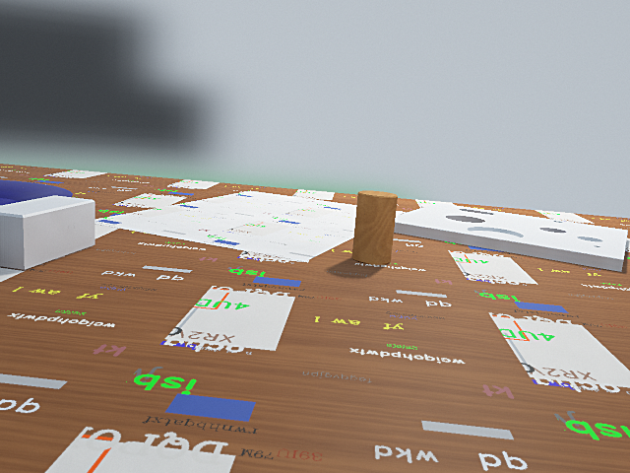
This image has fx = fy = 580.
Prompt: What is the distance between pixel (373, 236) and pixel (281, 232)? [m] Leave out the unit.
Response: 0.120

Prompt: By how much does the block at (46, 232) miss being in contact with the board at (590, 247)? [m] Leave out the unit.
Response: 0.269

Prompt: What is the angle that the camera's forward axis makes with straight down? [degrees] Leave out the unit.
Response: 78

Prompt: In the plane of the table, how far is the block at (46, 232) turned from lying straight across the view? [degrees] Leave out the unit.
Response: 78

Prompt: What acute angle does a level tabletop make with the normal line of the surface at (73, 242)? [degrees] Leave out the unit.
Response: 0

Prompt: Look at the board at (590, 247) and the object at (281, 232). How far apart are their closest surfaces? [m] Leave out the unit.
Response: 0.010

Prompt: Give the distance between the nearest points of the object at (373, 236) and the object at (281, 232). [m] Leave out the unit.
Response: 0.023

